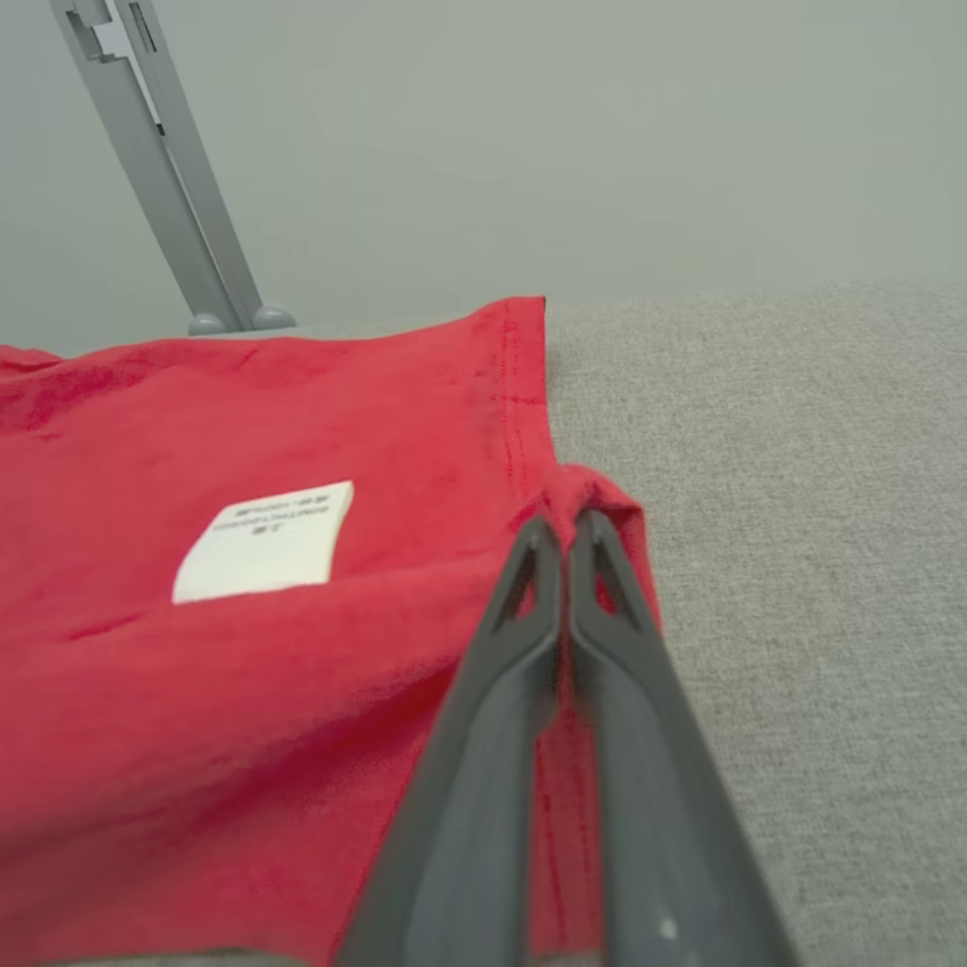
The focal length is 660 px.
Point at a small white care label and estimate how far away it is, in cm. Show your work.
Pixel: (269, 539)
Edges: (182, 561), (338, 531)
Size in pixels = √((338 - 182)² + (561 - 531)²) = 159 px
True size ≈ 4.7 cm
Distance from the camera = focal length · true size / size in pixels = 660 · 4.7 / 159 = 19.5 cm
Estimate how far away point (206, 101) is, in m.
0.545
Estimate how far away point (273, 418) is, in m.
0.257
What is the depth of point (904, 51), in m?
0.544
